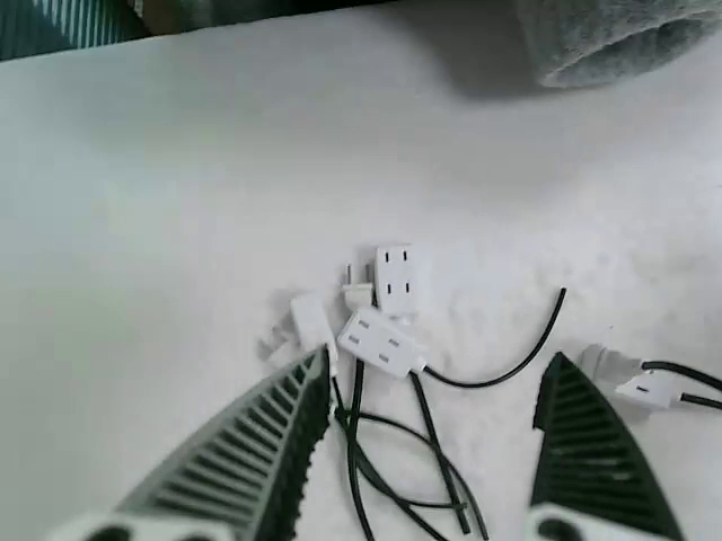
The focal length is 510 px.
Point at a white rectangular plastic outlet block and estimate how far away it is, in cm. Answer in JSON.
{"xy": [372, 337], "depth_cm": 30.9}
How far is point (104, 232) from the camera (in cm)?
36.8
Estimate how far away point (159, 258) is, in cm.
36.2
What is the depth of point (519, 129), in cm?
35.3
